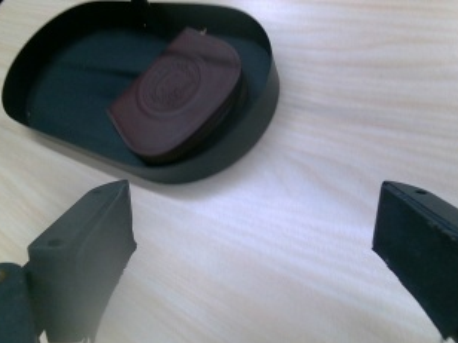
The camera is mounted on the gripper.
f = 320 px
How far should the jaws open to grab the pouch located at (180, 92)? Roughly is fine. Around 11 cm
